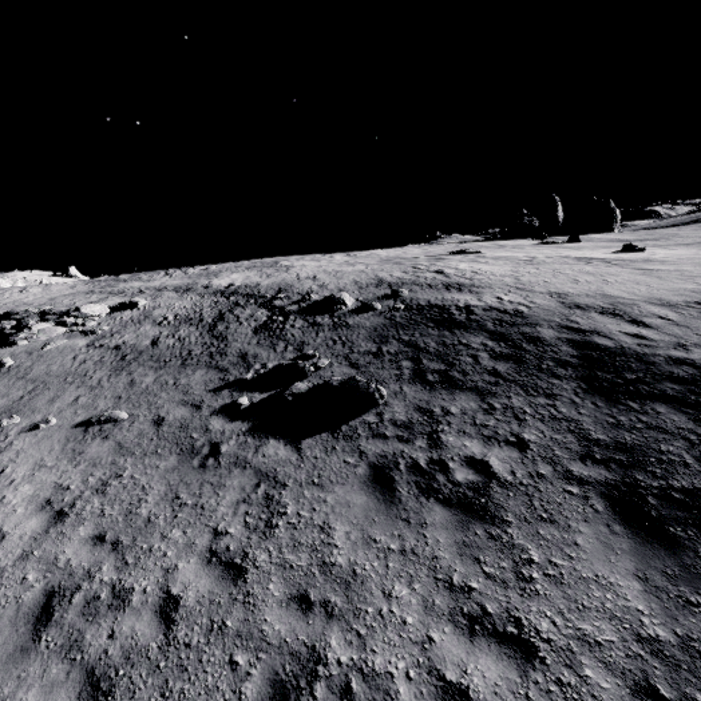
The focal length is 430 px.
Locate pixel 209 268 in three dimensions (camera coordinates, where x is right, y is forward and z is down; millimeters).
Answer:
(-12622, 37629, -7397)

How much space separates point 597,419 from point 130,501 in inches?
391

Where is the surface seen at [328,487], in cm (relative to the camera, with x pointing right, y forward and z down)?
(-44, 845, 266)

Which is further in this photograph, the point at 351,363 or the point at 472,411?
the point at 351,363

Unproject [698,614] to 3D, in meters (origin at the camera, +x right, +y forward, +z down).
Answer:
(4.21, 5.41, 3.18)

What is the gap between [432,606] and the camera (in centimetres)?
592

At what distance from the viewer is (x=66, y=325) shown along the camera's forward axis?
1862cm

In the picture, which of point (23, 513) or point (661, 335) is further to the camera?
point (661, 335)

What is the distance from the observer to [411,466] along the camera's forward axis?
28.6 ft

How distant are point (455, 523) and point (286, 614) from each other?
2.98m

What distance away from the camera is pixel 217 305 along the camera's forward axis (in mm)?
21032

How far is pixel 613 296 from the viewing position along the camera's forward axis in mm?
16861

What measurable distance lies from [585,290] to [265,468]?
1526 centimetres

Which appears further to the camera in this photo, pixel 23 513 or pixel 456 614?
pixel 23 513

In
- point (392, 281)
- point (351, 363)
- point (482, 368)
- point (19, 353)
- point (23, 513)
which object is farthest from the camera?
point (392, 281)

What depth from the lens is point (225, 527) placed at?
306 inches

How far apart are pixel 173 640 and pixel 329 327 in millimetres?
12131

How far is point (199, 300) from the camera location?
22.3 metres

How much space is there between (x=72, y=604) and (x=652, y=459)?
32.9 feet

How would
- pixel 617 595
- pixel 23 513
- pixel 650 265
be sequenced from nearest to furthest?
pixel 617 595
pixel 23 513
pixel 650 265

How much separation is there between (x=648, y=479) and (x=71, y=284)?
3800cm

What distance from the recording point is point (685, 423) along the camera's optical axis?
8.84 metres

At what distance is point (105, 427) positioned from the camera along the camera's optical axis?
11328 millimetres
